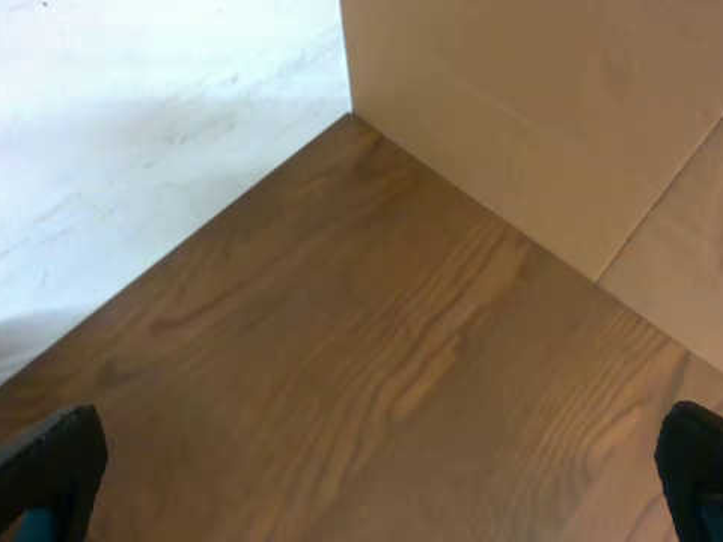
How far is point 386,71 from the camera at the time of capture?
58.4cm

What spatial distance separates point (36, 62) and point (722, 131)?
520 mm

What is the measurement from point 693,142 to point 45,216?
0.570 metres

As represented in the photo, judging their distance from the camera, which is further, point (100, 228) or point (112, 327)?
point (112, 327)

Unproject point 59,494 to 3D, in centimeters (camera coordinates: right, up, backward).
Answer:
(-5.4, -4.0, -9.0)

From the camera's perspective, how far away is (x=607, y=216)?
0.474 meters

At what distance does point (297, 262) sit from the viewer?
24.06 inches

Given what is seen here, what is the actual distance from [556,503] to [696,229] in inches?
11.33

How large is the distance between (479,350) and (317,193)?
0.969ft

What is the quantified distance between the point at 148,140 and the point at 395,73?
284 mm

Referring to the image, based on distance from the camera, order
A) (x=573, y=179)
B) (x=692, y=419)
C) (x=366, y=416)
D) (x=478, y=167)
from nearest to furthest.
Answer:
(x=692, y=419)
(x=573, y=179)
(x=366, y=416)
(x=478, y=167)

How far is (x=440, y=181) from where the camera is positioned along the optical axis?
0.650 m

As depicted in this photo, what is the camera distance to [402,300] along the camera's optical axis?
0.577 metres

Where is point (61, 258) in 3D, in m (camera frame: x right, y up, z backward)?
(-0.311, 0.013, -0.523)

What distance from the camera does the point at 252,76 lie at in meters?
0.553

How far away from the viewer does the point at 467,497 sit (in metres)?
0.474

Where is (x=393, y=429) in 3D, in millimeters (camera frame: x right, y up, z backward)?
(35, -166, -509)

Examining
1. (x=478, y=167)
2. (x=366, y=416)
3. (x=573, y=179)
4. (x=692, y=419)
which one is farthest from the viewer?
(x=478, y=167)

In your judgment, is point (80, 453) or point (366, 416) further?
point (366, 416)

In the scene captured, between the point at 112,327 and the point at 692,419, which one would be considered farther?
the point at 112,327

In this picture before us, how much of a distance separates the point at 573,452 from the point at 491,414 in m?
0.088

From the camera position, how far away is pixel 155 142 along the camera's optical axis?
20.41 inches

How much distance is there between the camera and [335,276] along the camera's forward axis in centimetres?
59.8
